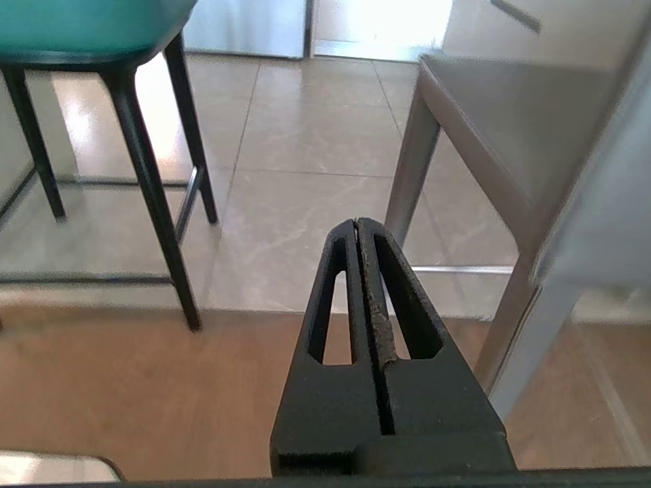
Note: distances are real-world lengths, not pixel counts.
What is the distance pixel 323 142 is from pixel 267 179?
33.8 centimetres

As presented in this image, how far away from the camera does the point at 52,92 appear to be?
124.7 centimetres

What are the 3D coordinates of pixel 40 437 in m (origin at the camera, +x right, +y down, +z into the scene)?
(-0.479, 0.325, 0.721)

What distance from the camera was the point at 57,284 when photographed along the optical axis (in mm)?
808

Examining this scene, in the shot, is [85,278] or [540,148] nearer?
[540,148]

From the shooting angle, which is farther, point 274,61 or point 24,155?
point 274,61

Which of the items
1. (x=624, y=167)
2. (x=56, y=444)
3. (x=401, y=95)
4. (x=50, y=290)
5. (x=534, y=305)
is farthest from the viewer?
(x=401, y=95)

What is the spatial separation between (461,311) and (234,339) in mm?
520

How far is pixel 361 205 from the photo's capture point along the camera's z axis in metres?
1.33

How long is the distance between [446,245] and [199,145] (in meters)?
0.70

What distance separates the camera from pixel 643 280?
320mm

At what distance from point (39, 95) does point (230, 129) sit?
0.63m

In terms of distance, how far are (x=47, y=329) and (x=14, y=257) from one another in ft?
0.87

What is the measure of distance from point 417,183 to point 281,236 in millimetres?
554

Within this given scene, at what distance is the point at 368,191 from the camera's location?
4.563 ft

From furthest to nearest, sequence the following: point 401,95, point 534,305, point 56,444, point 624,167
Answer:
1. point 401,95
2. point 56,444
3. point 534,305
4. point 624,167

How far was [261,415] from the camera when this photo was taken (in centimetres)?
78.7

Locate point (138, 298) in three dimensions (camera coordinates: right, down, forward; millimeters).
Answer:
(-418, 122, 972)

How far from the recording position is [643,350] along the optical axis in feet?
3.19

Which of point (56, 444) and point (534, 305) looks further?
point (56, 444)

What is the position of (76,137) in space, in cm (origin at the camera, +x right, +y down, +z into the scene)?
(-86.7, -37.1, 150.5)

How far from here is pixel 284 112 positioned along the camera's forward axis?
1801 mm

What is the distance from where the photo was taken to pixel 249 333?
0.93 m
